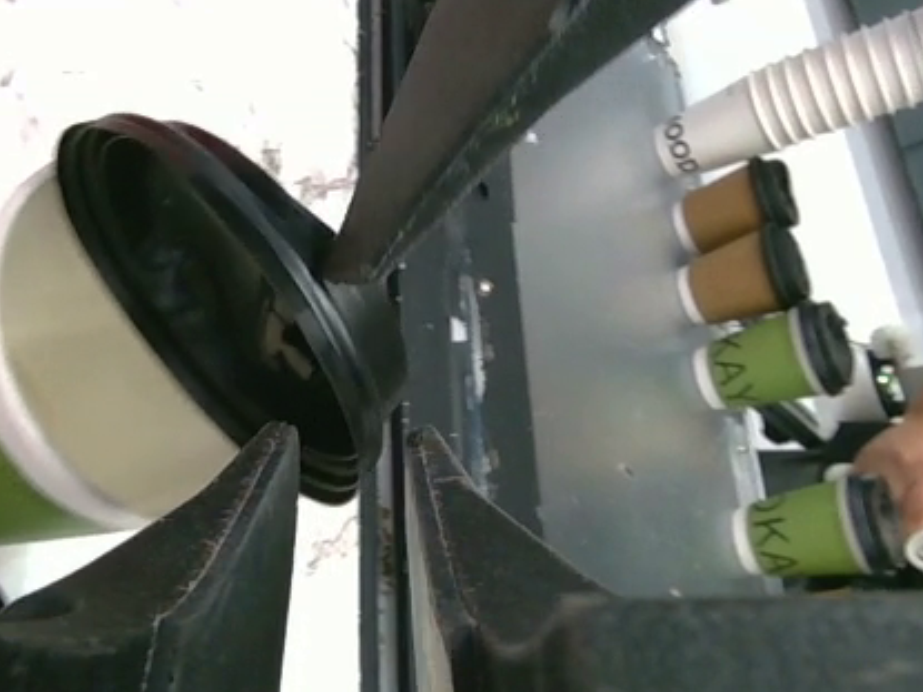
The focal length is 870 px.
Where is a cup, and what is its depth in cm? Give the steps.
Pixel: (790, 357)
Endpoints: (698, 385), (849, 339)
Size in pixels = √((849 − 698)² + (385 − 339)²) = 158 px
Real size ≈ 13.5 cm
Depth = focal length × real size ÷ size in pixels = 870 × 13.5 ÷ 158 = 74.3 cm
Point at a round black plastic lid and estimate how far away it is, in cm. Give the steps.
Pixel: (786, 263)
Endpoints: (772, 226), (798, 304)
Size in pixels = √((798 − 772)² + (304 − 226)²) = 82 px
Real size ≈ 7.6 cm
Depth = focal length × real size ÷ size in pixels = 870 × 7.6 ÷ 82 = 80.6 cm
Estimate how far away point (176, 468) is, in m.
0.176
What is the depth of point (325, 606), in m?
0.360
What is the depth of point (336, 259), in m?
0.142
